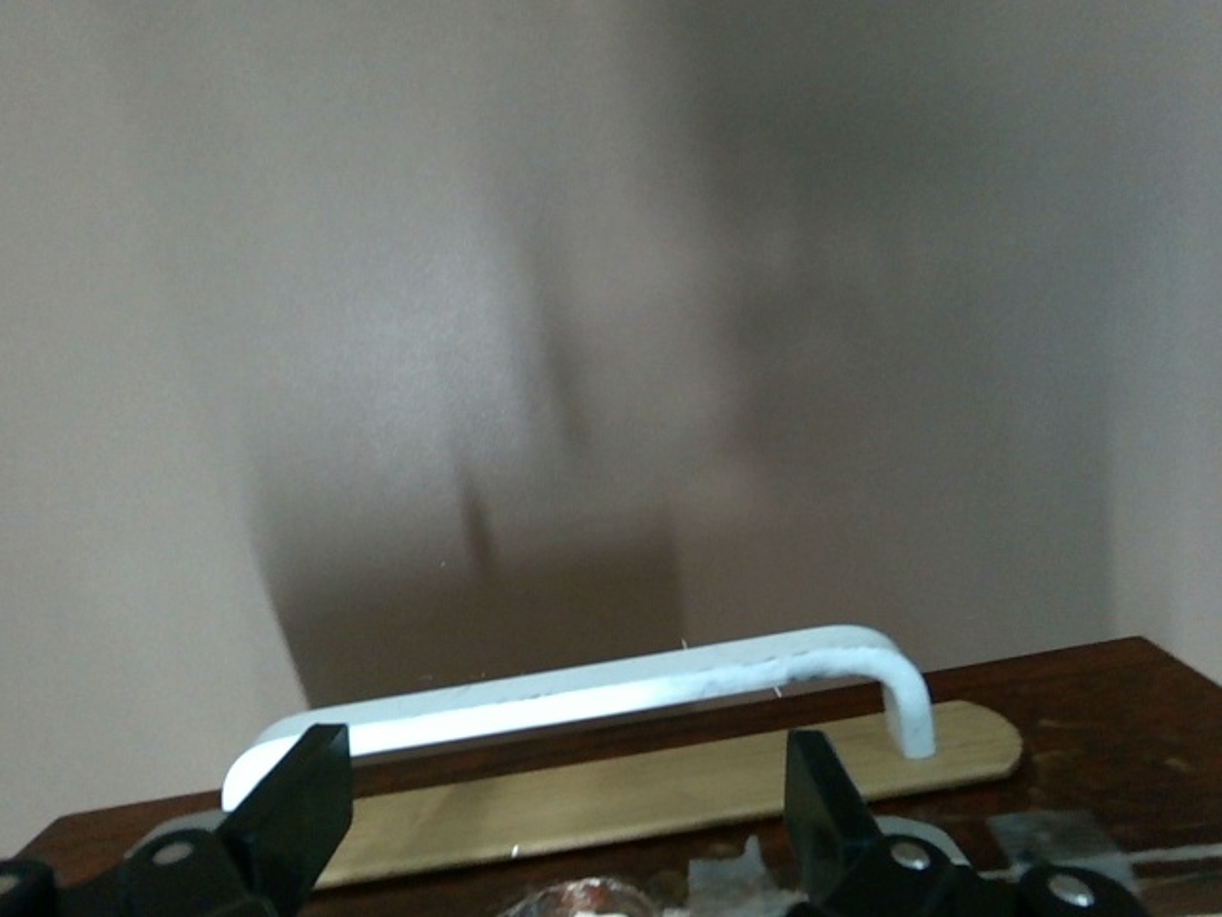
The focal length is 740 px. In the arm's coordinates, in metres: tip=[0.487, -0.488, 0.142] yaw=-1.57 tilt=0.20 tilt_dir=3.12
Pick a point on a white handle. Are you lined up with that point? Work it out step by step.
White handle: pixel (592, 698)
Going straight down, the gripper lands at: (574, 706)
Offset right in the picture ≈ 0.004 m
Offset up in the picture ≈ 0.002 m
Picture right, in the arm's axes = (cos(yaw), sin(yaw)) = (cos(-1.57), sin(-1.57)) = (0.001, -1.000)
Picture up, in the arm's axes = (-sin(yaw), cos(yaw)) = (1.000, 0.001)
Move = offset right × picture right + offset up × picture up = 0.004 × (0.001, -1.000) + 0.002 × (1.000, 0.001) = (0.002, -0.004) m
New position = tip + move = (0.487, -0.488) + (0.002, -0.004) = (0.489, -0.492) m
Length of the move = √(0.002² + (-0.004)²) = 0.004 m
Lined up (within 0.02 m)? 0.004 < 0.02, so yes
